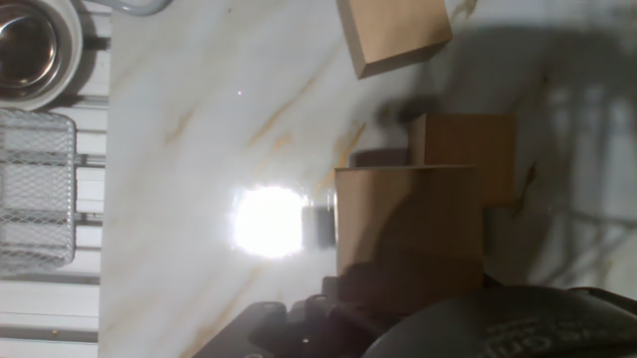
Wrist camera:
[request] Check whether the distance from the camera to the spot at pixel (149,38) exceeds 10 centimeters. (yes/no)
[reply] Yes
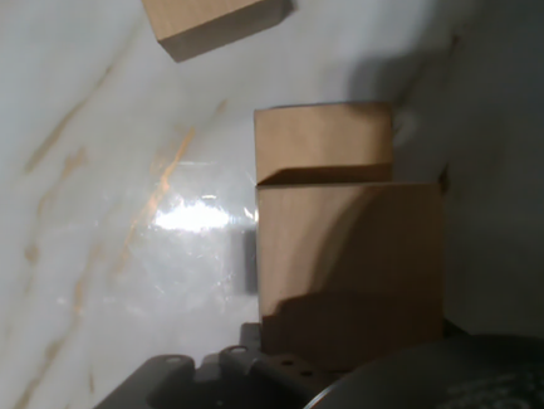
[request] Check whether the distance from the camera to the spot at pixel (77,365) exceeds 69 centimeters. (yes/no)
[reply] No
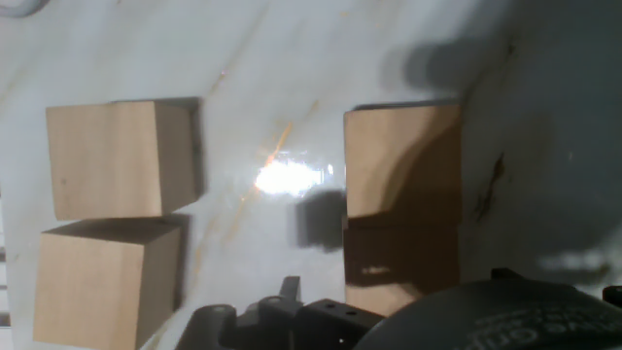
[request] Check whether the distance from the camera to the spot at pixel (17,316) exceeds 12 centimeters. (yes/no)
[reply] Yes
